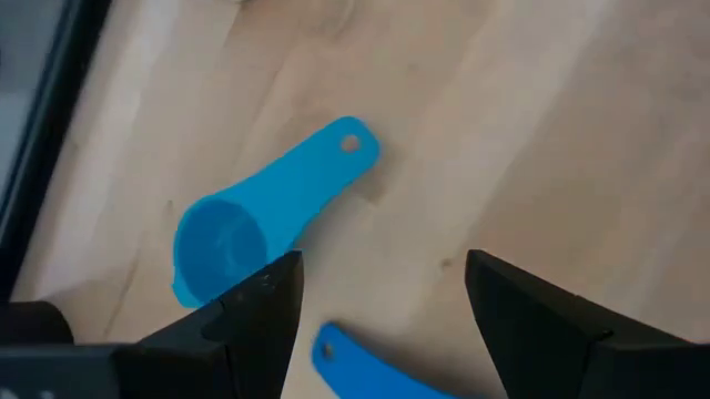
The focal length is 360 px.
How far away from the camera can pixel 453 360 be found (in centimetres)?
17.5

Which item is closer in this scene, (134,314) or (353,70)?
(353,70)

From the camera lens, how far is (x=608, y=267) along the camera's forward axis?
5.93 inches

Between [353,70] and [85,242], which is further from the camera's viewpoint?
[85,242]

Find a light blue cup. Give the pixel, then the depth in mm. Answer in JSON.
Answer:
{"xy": [266, 211], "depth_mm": 175}

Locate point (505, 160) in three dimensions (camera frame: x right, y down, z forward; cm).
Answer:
(6.8, -2.0, 16.5)

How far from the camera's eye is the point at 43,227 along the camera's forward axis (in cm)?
29.5

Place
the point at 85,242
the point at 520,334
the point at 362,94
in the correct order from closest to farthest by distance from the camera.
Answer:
the point at 520,334, the point at 362,94, the point at 85,242

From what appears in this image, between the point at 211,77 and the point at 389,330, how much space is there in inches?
7.43

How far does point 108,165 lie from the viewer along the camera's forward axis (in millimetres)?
265

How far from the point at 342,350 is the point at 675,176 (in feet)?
0.546

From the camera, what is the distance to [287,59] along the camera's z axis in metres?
0.207

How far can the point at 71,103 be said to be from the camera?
0.905 ft

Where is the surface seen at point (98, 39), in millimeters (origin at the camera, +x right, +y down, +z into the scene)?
(-195, -123, 267)

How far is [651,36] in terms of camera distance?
144 mm

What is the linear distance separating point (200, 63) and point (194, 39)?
0.017 meters

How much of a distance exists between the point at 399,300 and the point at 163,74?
21.5cm

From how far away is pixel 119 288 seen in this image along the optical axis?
10.34 inches
